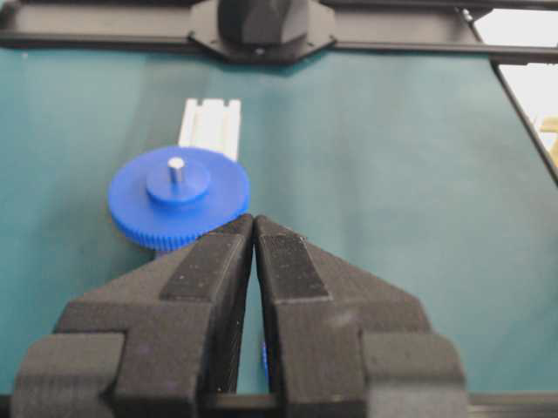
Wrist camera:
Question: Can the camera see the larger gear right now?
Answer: Yes.

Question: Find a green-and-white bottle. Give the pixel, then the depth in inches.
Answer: I'd need a view that shows the green-and-white bottle, and this one doesn't.

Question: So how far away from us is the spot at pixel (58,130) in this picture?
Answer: Around 26.6 inches.

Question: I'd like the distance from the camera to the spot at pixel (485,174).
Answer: Approximately 25.0 inches.

